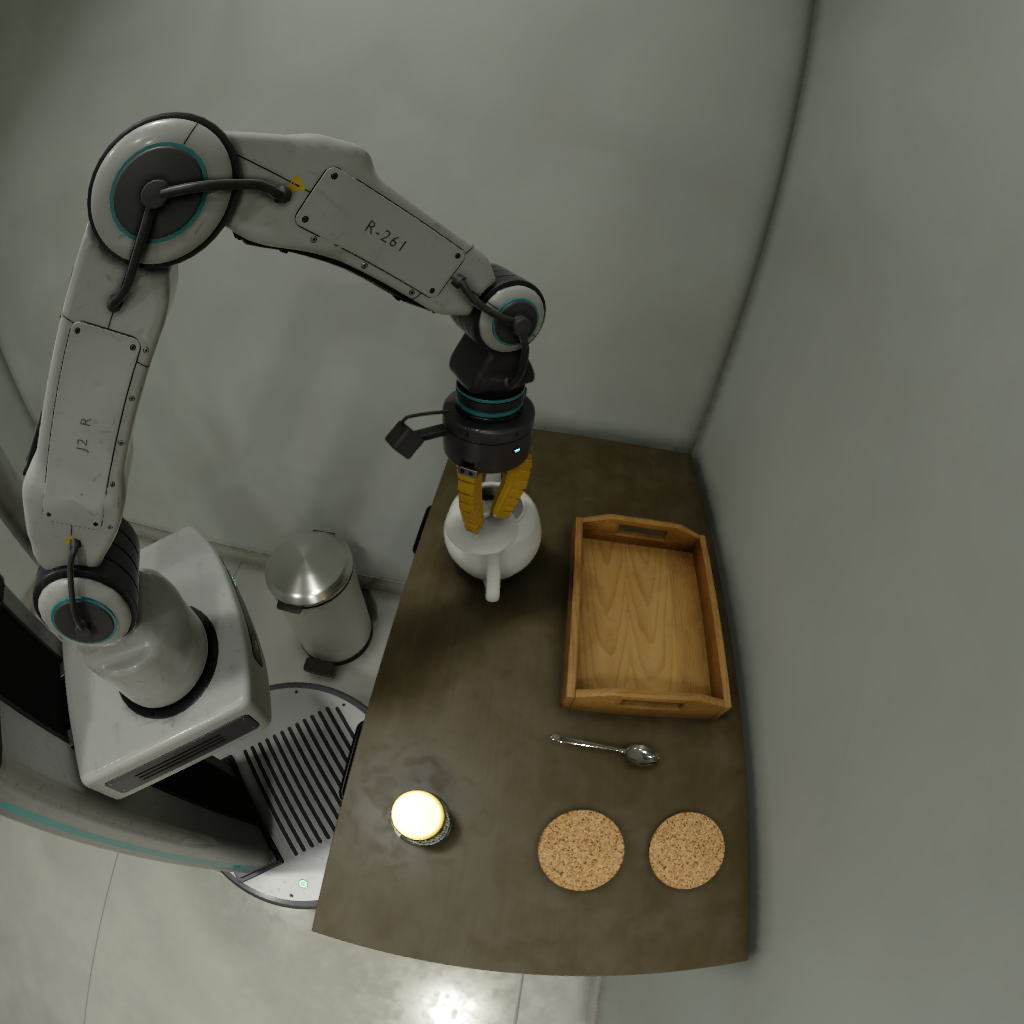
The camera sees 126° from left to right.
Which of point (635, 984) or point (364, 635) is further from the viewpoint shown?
point (364, 635)

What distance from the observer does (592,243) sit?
2.286 feet

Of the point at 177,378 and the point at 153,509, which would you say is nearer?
the point at 177,378

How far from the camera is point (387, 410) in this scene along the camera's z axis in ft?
3.298

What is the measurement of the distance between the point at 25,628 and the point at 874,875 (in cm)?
91.5

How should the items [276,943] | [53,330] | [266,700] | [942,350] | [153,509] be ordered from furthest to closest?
[153,509] > [53,330] > [276,943] > [266,700] > [942,350]

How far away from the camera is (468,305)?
1.046 feet

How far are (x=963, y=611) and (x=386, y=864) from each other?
1.973ft

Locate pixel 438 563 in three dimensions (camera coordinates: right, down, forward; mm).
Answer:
(-112, 78, 699)

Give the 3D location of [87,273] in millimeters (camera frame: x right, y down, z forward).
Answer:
(-239, -134, 158)

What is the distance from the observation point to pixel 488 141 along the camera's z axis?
585 millimetres

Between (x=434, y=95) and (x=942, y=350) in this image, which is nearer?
(x=942, y=350)

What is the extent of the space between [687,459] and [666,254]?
42.8 centimetres

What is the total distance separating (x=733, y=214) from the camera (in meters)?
0.611

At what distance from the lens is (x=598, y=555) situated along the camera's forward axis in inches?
28.45

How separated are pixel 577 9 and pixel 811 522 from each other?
0.821 metres

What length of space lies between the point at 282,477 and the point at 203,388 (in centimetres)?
34.1

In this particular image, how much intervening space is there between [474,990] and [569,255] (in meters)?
1.630

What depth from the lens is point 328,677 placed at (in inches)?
50.90

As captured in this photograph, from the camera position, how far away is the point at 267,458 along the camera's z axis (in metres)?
1.157

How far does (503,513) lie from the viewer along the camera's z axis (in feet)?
1.726

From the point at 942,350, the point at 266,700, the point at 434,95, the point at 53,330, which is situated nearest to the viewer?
the point at 942,350

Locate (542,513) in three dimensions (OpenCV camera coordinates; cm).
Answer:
(5.2, 0.3, 79.0)
